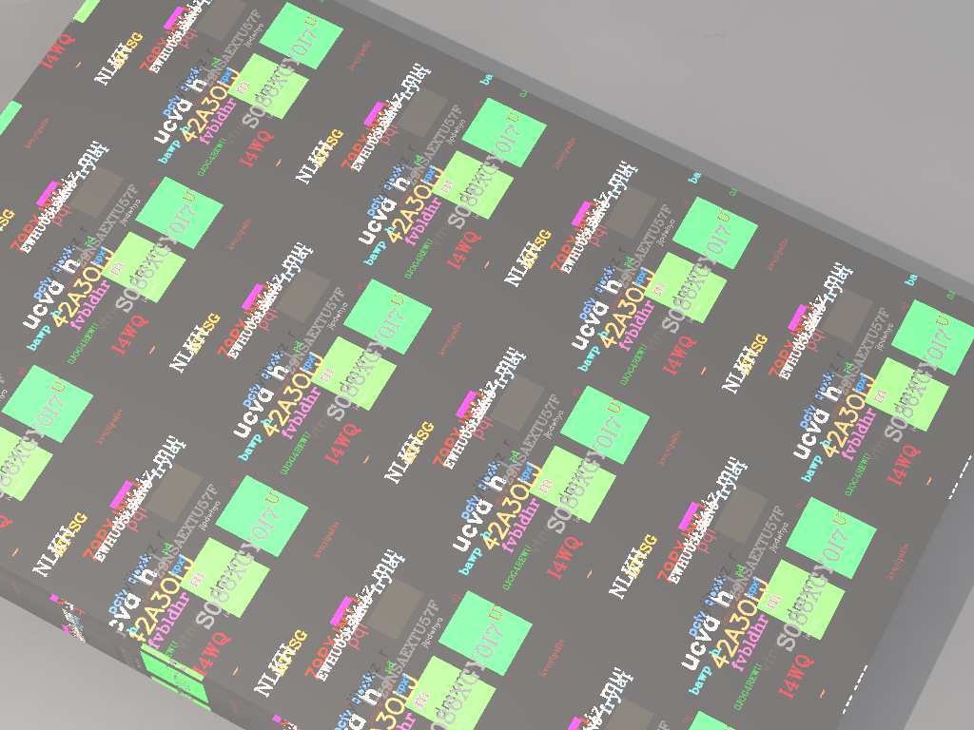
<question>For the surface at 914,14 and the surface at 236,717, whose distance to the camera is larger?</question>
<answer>the surface at 914,14</answer>
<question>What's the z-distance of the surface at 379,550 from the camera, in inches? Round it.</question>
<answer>21 inches</answer>
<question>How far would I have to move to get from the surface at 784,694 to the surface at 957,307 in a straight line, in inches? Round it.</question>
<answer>4 inches</answer>
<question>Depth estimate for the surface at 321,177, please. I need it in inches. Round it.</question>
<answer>23 inches</answer>
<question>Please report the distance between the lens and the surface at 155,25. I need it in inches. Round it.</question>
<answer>23 inches</answer>
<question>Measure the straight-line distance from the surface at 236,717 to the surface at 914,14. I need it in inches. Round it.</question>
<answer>10 inches</answer>
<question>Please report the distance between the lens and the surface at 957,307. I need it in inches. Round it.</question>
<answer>22 inches</answer>
